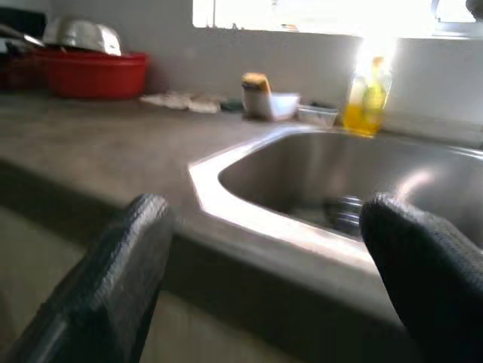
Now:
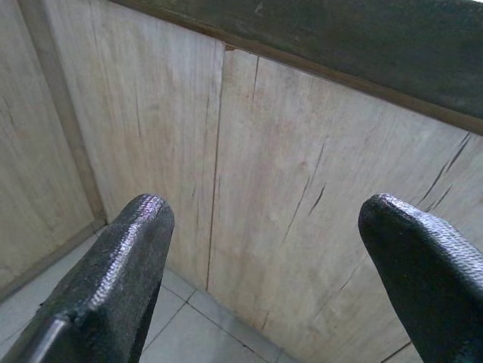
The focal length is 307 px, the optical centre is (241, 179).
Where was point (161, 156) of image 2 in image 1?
out of view
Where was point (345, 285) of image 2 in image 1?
out of view
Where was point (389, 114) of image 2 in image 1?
out of view
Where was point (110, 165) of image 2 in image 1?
out of view
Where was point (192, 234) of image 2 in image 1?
out of view
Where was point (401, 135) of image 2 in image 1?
out of view
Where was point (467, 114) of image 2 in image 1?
out of view
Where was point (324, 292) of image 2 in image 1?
out of view
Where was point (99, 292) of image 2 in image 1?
on the gripper
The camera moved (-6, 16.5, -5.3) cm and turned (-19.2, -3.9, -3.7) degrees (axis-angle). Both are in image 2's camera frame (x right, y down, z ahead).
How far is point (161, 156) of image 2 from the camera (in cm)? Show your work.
Match in image 1: out of view, so can't triangulate
Depth by eye ≈ 58.9 cm
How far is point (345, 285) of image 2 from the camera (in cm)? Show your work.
Match in image 1: out of view, so can't triangulate
Depth by eye ≈ 48.9 cm
